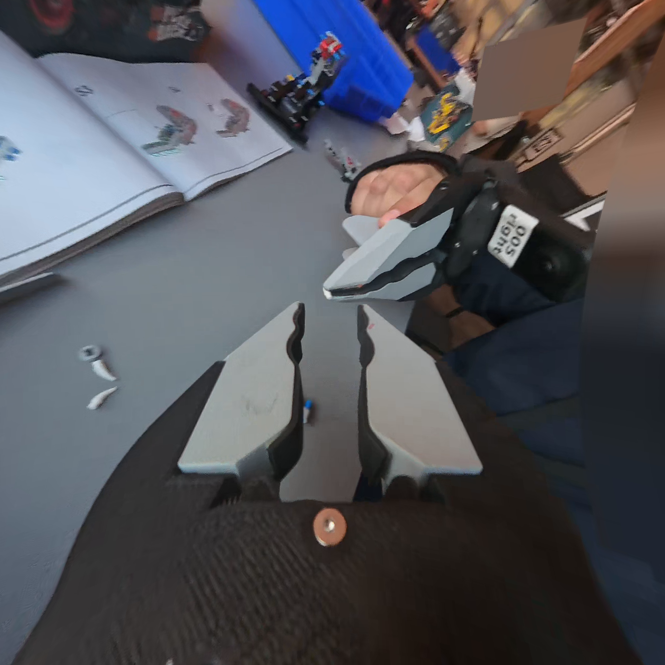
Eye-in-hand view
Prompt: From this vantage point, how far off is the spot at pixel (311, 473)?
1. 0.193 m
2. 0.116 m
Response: 1. 0.193 m

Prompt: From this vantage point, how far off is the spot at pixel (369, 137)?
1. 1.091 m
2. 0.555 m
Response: 2. 0.555 m

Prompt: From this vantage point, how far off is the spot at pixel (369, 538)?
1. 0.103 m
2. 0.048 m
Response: 2. 0.048 m

